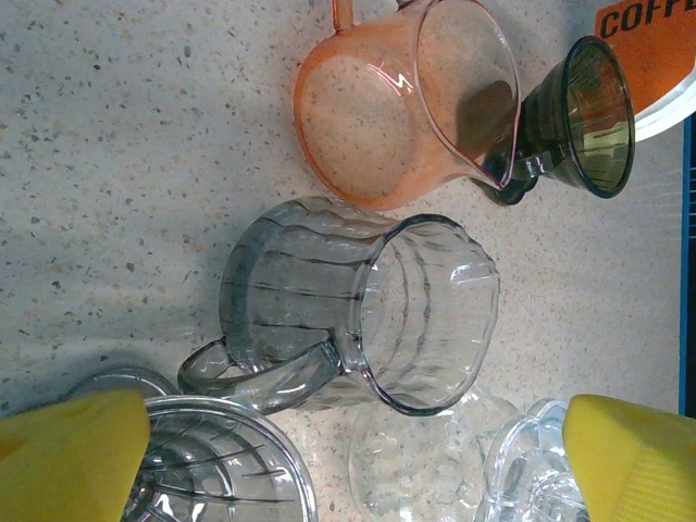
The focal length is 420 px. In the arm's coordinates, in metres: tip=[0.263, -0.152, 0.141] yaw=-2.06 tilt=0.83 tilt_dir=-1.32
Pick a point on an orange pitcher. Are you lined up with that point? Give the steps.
Orange pitcher: pixel (387, 120)
Going straight down, the gripper lands at: (253, 374)
Gap right in the picture ≈ 0.126 m
Gap up in the picture ≈ 0.135 m
Picture right, in the arm's axes = (cos(yaw), sin(yaw)) = (cos(-2.06), sin(-2.06)) = (-0.470, -0.883)
Picture up, in the arm's axes = (-sin(yaw), cos(yaw)) = (0.883, -0.470)
Move = gap right × picture right + gap up × picture up = 0.126 × (-0.470, -0.883) + 0.135 × (0.883, -0.470) = (0.060, -0.175) m
Goal = tip + move = (0.263, -0.152) + (0.060, -0.175) = (0.323, -0.327) m
Distance to move = √(0.060² + (-0.175)²) = 0.185 m
Lined up (within 0.02 m)? 0.185 ≥ 0.02, so no
